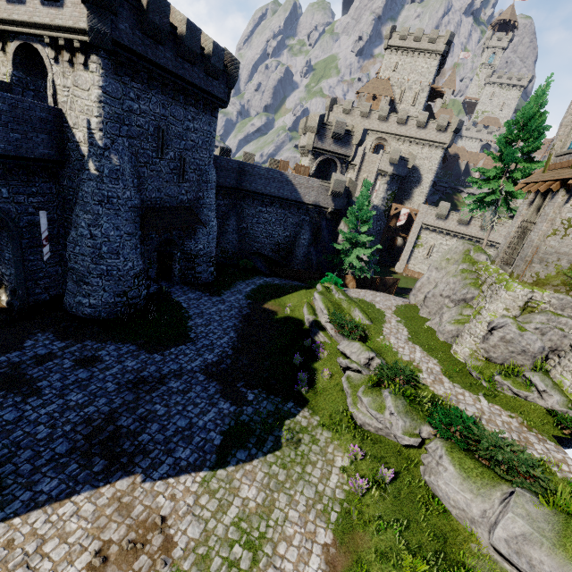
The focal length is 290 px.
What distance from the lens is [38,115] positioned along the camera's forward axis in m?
14.2

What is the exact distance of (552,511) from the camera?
793 centimetres

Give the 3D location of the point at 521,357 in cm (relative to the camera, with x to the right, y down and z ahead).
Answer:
(1226, 370, 1488)

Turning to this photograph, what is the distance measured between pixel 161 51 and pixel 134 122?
401 centimetres

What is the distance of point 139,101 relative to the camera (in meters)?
15.8

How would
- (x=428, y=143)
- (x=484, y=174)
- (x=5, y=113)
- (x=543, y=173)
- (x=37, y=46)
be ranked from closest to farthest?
(x=5, y=113), (x=37, y=46), (x=543, y=173), (x=484, y=174), (x=428, y=143)

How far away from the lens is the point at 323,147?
33.0 metres

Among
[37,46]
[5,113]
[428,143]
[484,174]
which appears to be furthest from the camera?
[428,143]

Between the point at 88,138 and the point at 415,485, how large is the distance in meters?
21.9

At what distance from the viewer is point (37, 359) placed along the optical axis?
13461 millimetres

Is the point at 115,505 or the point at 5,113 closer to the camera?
the point at 115,505

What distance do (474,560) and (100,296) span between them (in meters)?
20.3

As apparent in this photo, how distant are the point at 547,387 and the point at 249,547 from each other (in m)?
14.1

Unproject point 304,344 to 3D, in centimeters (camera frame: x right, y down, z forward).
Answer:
(123, 392, 1916)

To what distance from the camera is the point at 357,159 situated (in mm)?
45781

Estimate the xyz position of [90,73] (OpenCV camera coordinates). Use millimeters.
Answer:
(-9399, -10217, 13766)

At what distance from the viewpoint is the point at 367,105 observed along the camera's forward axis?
152 feet

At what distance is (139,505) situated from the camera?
8703mm

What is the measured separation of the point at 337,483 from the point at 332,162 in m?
36.1

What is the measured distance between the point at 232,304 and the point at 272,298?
13.0ft

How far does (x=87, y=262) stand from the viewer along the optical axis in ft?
53.9

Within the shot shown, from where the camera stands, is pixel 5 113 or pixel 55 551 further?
pixel 5 113

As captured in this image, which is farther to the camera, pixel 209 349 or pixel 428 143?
pixel 428 143
